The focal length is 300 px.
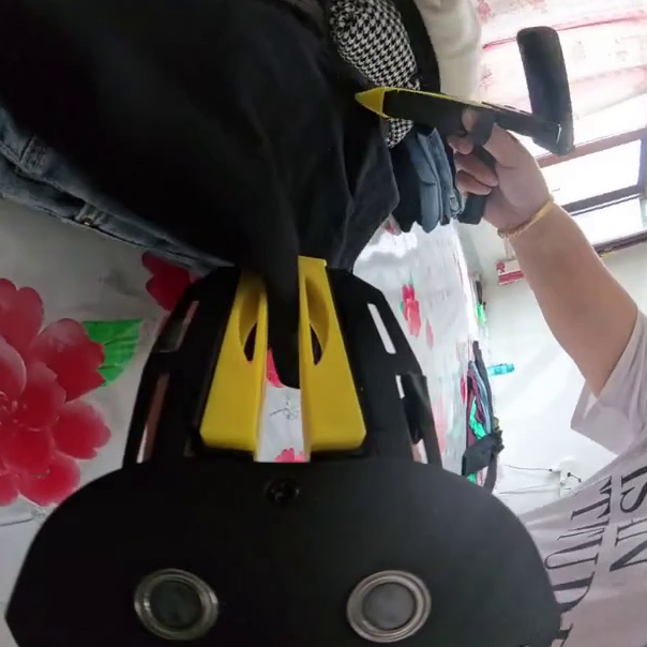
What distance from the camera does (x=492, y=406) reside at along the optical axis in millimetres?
1583

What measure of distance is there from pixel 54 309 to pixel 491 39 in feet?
7.140

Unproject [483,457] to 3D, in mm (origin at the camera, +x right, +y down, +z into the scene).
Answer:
(781, 685, 1325)

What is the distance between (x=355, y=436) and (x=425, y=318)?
0.891 m

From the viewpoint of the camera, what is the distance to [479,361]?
171.8 cm

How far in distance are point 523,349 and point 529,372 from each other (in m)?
0.223

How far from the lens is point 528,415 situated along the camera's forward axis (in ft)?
7.445

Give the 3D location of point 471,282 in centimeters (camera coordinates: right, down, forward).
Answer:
(133.9, -31.9, 253.7)

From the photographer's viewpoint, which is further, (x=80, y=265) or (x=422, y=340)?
(x=422, y=340)

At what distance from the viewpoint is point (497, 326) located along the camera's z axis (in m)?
2.740

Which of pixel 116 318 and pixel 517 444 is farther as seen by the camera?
pixel 517 444

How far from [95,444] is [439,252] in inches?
55.12

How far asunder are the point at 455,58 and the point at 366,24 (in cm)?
15.8

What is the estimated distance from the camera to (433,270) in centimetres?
111.6

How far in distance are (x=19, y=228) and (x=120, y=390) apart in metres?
0.131

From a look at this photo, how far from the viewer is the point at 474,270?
2.756 meters

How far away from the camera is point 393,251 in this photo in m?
0.731

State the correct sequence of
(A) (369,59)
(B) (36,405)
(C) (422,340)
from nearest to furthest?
(B) (36,405) → (A) (369,59) → (C) (422,340)

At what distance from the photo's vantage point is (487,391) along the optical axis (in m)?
1.602

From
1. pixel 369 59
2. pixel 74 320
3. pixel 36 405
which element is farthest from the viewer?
pixel 369 59

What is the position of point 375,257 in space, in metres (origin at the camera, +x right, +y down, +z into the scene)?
(0.110, -0.135, 0.616)

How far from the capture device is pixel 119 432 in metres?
0.179
